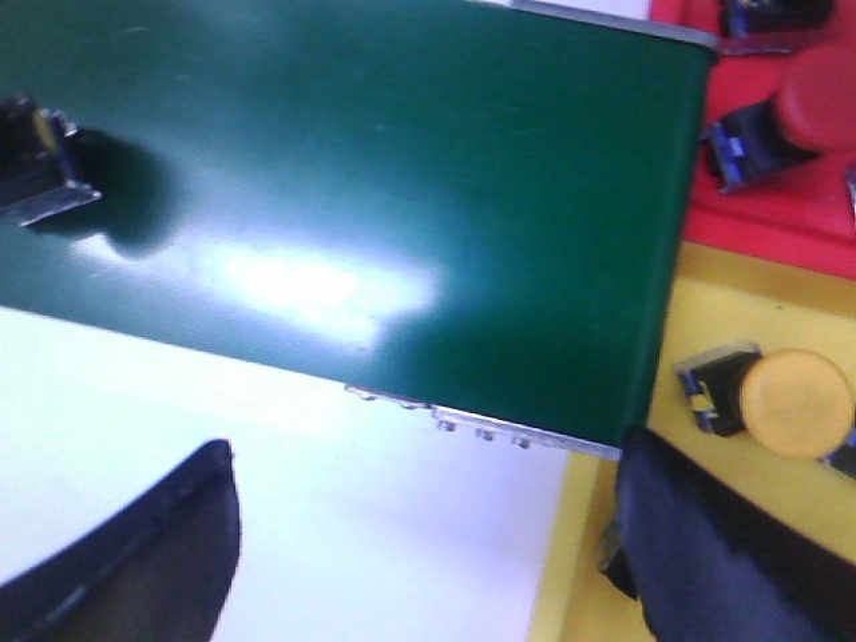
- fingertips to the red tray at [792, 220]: 10 in
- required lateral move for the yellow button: right
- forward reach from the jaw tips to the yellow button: 4 in
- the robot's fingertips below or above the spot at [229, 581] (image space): above
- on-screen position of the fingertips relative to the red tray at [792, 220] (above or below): below
